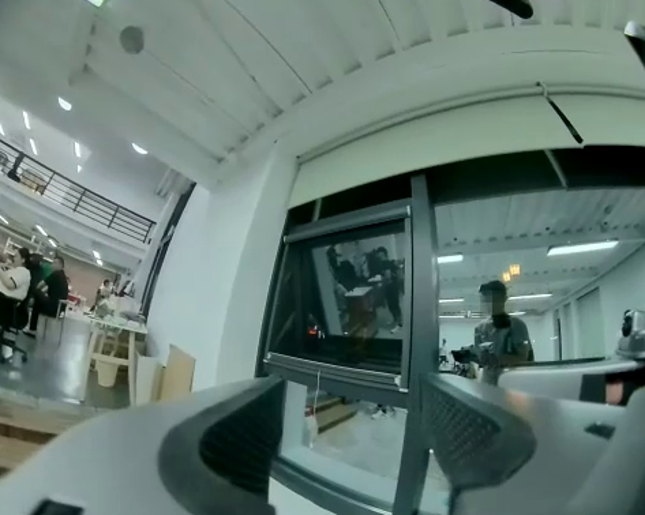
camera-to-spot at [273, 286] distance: 123.5 cm
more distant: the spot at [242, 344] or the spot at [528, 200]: The spot at [528, 200]
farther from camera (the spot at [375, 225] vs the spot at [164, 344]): The spot at [164, 344]
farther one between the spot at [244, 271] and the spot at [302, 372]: The spot at [244, 271]
